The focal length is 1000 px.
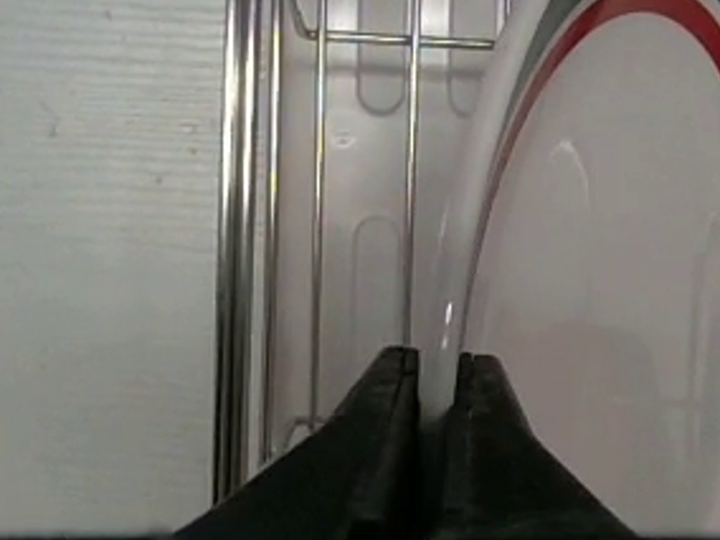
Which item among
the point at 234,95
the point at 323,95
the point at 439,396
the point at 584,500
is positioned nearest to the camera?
the point at 584,500

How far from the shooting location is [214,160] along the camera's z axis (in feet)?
1.061

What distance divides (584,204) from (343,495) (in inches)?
3.87

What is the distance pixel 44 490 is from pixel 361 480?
0.845ft

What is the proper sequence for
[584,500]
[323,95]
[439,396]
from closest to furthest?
[584,500], [439,396], [323,95]

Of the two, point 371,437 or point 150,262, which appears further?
point 150,262

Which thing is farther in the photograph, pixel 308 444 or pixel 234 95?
pixel 234 95

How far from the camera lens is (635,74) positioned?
17.7 cm

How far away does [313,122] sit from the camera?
1.033 feet

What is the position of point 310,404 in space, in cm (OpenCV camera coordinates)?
(-1.5, 4.2, 31.8)

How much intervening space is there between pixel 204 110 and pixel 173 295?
0.195 ft

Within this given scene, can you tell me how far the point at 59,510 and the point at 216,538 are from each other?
0.266m

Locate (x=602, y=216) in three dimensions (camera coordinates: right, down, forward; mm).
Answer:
(44, -10, 177)

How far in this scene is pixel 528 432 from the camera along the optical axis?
106 mm

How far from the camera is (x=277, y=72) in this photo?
0.310 m

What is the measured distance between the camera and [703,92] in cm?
19.1

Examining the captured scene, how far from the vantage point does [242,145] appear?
0.598ft

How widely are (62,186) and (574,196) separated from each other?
7.87 inches

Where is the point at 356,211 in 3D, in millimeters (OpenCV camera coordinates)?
(-1, -18, 314)

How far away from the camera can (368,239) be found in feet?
1.029

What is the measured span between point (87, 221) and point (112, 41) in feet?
0.187

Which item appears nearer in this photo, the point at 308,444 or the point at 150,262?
the point at 308,444

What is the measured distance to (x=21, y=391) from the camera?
32.5cm
